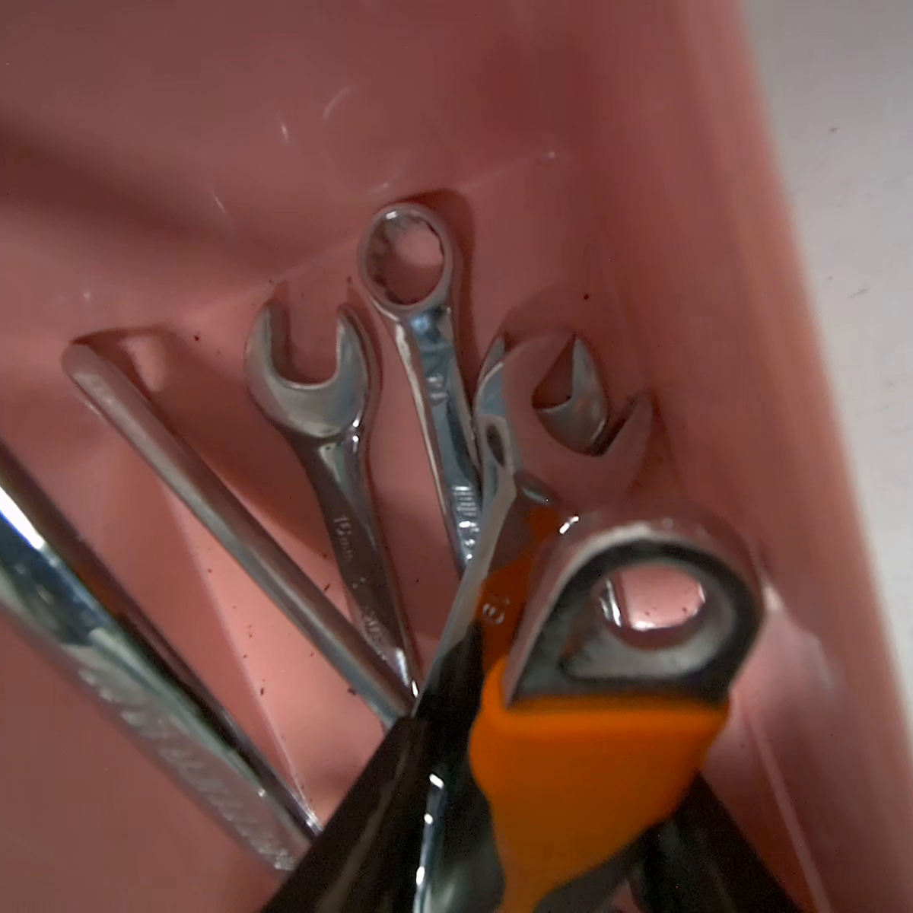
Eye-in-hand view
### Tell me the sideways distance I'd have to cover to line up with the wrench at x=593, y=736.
right 0.01 metres

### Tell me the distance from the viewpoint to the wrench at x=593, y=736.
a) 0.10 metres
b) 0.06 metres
b) 0.06 metres

